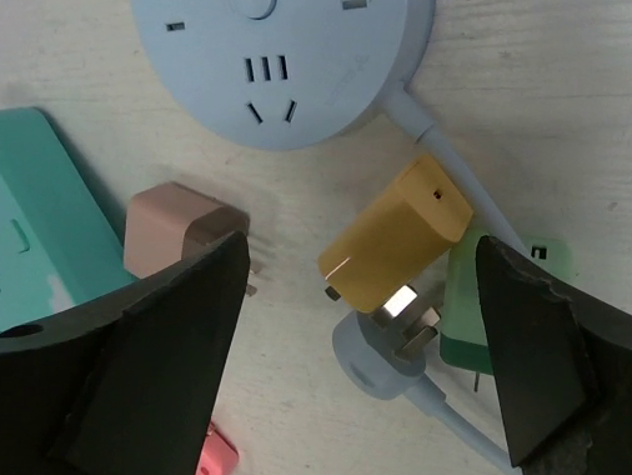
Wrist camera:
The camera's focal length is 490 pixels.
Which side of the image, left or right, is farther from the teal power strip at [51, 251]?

Right

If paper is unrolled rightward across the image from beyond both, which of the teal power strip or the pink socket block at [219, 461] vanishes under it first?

The teal power strip

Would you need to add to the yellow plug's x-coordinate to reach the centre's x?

No

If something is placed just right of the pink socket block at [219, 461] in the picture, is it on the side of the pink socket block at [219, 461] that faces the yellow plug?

Yes

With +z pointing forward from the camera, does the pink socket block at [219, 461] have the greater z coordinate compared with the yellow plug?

Yes

